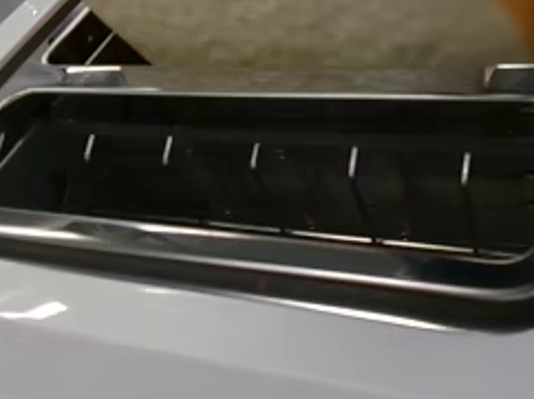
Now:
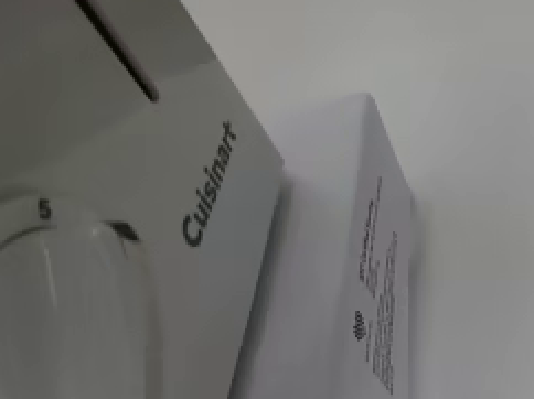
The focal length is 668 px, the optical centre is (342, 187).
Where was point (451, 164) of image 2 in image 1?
out of view
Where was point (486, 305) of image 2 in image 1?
out of view
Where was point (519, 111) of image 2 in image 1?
out of view
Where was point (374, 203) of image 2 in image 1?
out of view
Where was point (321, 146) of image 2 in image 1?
out of view
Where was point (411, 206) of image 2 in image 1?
out of view
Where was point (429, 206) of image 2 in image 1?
out of view
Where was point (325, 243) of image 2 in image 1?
out of view
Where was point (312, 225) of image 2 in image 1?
out of view
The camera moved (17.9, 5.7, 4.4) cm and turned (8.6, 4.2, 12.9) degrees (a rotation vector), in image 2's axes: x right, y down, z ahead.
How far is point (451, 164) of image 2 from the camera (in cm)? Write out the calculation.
Match in image 1: out of view, so can't triangulate
Depth by eye: about 28.2 cm
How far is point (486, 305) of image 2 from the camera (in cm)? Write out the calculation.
Match in image 1: out of view, so can't triangulate
Depth by eye: about 22.5 cm
